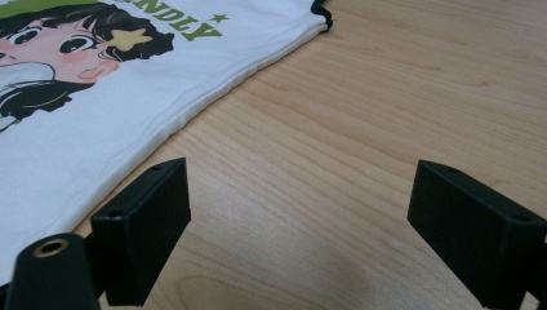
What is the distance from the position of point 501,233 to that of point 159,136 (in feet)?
0.479

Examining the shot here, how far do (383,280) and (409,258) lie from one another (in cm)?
1.6

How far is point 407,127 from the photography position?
0.173 m

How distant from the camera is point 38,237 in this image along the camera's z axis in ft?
0.369

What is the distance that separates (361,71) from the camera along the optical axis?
211mm

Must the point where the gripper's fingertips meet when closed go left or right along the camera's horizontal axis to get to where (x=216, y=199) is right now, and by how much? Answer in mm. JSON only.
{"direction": "left", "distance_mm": 36}

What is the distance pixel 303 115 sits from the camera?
175 millimetres

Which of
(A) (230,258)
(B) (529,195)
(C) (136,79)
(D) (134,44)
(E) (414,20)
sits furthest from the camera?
(E) (414,20)

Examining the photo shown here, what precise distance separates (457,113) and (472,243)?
0.470 ft

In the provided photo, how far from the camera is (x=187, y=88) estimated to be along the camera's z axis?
17.6cm

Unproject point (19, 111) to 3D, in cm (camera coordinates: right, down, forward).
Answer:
(-14.6, -2.5, 16.1)

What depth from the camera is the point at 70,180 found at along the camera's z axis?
13.1 cm

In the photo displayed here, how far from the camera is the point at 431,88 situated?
20.1cm

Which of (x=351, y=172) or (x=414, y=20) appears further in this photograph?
(x=414, y=20)

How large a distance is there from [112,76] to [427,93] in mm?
215

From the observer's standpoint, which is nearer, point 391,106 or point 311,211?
point 311,211

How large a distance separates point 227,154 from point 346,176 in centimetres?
6.4

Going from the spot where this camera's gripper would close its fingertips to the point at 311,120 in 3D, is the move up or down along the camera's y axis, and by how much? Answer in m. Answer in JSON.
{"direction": "up", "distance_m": 0.027}

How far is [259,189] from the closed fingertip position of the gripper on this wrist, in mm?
32

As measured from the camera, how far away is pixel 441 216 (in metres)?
0.082

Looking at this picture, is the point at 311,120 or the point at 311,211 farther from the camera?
the point at 311,120

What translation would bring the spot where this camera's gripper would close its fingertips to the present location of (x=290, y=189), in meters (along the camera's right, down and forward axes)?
(0.000, 0.011, 0.027)

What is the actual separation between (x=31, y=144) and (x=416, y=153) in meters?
0.208

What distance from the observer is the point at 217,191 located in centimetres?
13.6

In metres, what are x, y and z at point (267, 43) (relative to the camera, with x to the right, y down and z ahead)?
(-0.004, -0.088, 0.223)

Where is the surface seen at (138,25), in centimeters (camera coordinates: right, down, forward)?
(-11.4, -11.0, 23.7)

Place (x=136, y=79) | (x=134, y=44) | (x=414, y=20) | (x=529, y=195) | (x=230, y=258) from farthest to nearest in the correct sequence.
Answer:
(x=414, y=20)
(x=134, y=44)
(x=136, y=79)
(x=529, y=195)
(x=230, y=258)
